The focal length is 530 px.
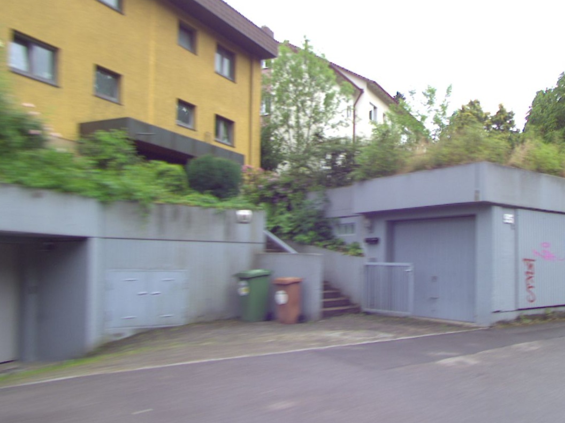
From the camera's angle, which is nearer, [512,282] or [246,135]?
[512,282]

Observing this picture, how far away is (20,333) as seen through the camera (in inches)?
412

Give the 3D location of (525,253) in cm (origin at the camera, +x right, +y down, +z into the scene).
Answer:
(490, 81, 1028)

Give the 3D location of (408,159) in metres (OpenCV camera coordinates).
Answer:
(2.77, -1.10, 11.53)

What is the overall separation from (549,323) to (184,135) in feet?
36.5

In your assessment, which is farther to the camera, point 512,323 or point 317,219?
point 317,219

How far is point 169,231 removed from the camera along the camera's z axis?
11253 millimetres

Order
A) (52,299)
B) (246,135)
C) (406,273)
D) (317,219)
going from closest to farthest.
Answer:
(52,299) < (406,273) < (317,219) < (246,135)

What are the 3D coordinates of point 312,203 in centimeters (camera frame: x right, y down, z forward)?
(78, -20, 1346)

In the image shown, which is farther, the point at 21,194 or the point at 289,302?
the point at 289,302

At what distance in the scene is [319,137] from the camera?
14.7 meters

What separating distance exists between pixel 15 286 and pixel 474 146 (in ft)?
30.2

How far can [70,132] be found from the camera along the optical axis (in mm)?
15091

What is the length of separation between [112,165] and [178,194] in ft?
4.57

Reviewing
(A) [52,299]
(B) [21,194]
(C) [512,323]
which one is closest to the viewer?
(B) [21,194]

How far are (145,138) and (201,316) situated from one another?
566 cm

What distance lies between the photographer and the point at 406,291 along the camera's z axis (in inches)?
450

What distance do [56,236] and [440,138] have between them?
26.0ft

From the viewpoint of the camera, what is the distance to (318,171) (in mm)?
14929

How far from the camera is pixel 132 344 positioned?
32.1 ft

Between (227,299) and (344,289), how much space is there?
283 cm

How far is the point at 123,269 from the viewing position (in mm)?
10735

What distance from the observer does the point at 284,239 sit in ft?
46.5
